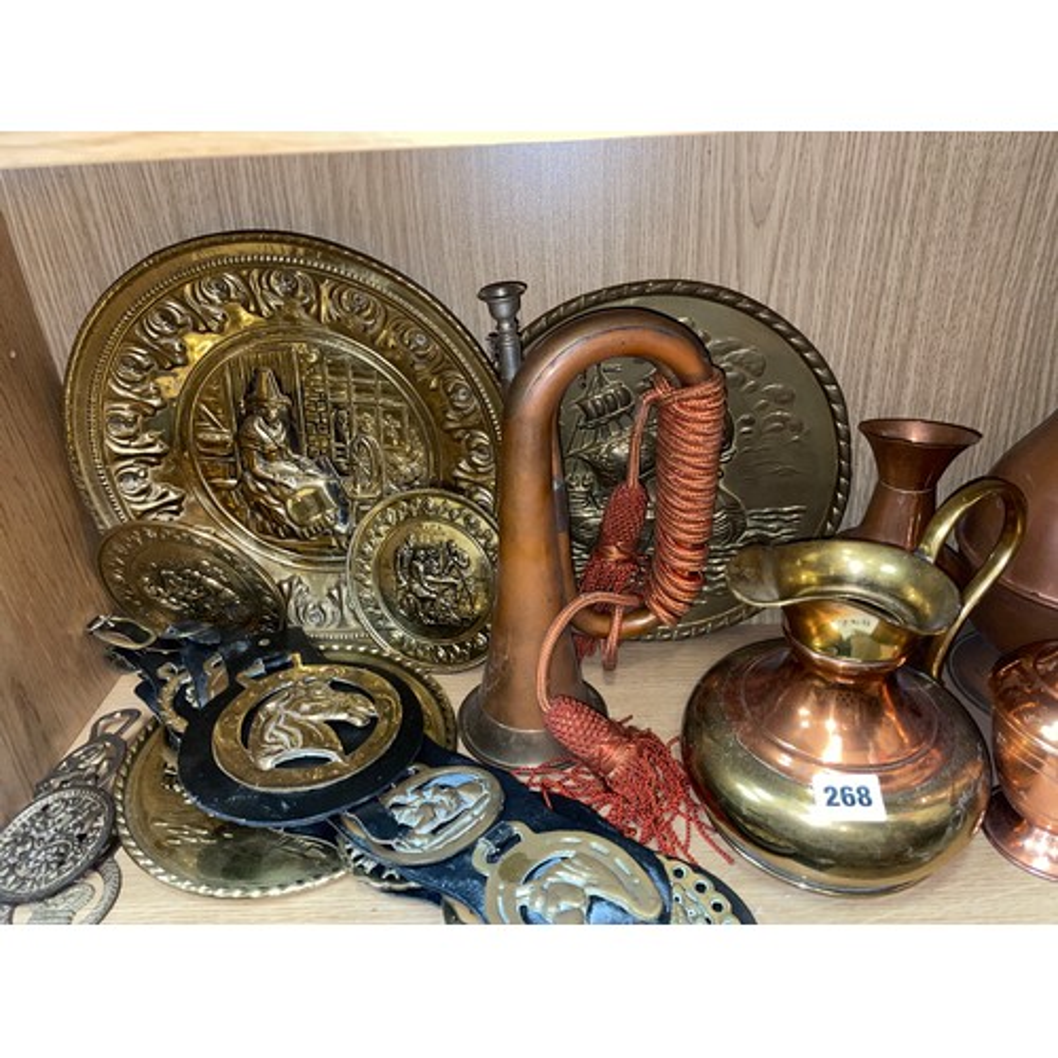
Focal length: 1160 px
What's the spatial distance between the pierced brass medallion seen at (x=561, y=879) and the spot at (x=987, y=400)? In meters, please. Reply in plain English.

Measured point to point, the pierced brass medallion seen at (x=561, y=879) and the spot at (x=987, y=400) are 0.402 m apart.

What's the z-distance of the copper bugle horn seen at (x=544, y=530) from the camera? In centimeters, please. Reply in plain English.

From the viewpoint of this photo, the copper bugle horn seen at (x=544, y=530) is 62.8 cm away.

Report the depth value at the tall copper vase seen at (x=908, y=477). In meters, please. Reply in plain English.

In this image, the depth of the tall copper vase seen at (x=908, y=477) is roughly 0.646 m.

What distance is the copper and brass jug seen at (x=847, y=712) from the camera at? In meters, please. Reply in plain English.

From where the picture was taken, the copper and brass jug seen at (x=847, y=712) is about 0.584 m away.

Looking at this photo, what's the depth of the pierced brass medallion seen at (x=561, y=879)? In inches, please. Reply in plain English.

In this image, the depth of the pierced brass medallion seen at (x=561, y=879) is roughly 23.2 in.

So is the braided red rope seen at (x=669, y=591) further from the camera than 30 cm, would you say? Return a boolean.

True

